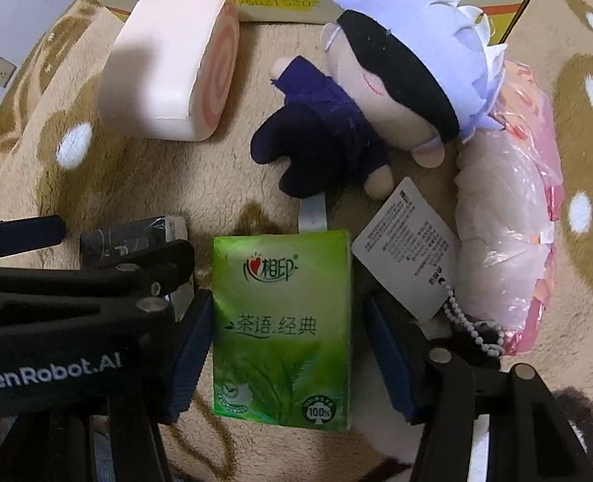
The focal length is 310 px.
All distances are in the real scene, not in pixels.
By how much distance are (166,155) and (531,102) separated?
0.185 meters

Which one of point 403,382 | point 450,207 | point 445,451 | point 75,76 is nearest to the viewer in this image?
point 445,451

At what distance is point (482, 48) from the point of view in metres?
0.081

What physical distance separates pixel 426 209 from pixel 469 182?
23 millimetres

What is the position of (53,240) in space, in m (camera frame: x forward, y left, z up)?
(0.144, 0.149, -0.003)

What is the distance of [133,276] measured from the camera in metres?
0.080

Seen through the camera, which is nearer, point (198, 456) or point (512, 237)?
point (512, 237)

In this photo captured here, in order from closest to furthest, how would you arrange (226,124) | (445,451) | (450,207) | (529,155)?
(445,451) < (529,155) < (450,207) < (226,124)

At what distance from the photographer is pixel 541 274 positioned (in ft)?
0.302

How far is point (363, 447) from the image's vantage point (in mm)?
122

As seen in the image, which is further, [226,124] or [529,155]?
[226,124]

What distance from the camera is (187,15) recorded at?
0.339 ft

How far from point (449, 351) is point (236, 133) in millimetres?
132

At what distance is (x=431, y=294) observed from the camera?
0.119 m

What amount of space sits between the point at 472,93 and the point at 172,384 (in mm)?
130

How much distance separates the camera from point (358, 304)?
124 millimetres

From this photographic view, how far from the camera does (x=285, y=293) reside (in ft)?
0.341

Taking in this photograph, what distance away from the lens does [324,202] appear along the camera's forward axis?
4.83 inches

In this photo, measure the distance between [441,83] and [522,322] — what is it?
0.298 feet

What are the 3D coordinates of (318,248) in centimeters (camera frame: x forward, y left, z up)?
(10.4, -0.7, -0.3)

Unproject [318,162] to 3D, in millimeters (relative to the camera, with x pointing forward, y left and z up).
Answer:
(116, -9, 30)
